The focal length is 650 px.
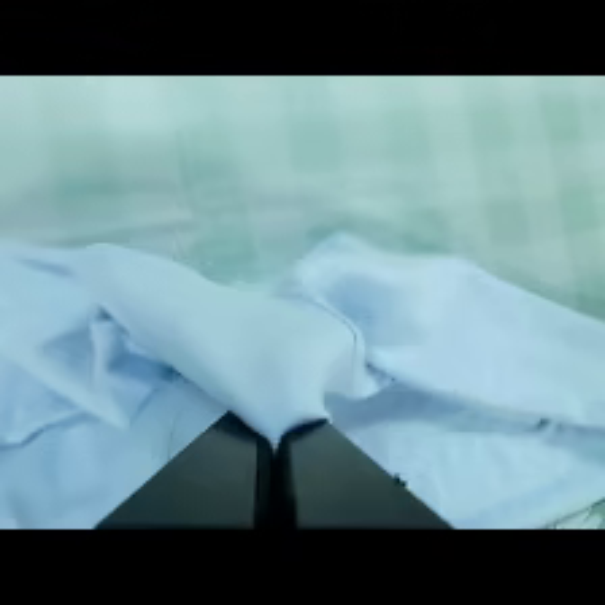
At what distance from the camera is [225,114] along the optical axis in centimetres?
43.2

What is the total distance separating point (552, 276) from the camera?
1.719 ft

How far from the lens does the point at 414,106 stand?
0.494 metres

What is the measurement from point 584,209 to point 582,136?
63mm

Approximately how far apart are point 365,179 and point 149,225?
161 millimetres

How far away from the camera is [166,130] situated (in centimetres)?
41.6

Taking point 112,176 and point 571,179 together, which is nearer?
point 112,176

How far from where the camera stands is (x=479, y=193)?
1.640 feet

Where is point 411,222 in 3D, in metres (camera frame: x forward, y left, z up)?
(0.479, -0.096, 0.067)

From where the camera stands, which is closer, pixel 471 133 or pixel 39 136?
pixel 39 136

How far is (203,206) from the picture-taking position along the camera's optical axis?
420mm

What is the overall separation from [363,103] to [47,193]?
0.235 m

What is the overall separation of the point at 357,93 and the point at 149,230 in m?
0.191

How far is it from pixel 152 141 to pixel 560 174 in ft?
1.092

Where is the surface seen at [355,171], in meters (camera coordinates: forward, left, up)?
(0.465, -0.052, 0.101)

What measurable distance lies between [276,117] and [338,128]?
5.0 centimetres

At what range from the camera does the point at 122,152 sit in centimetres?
40.6

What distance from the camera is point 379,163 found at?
1.552 feet

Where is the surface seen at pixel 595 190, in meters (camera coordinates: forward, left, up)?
(0.543, -0.263, 0.103)

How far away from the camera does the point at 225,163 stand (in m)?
0.428
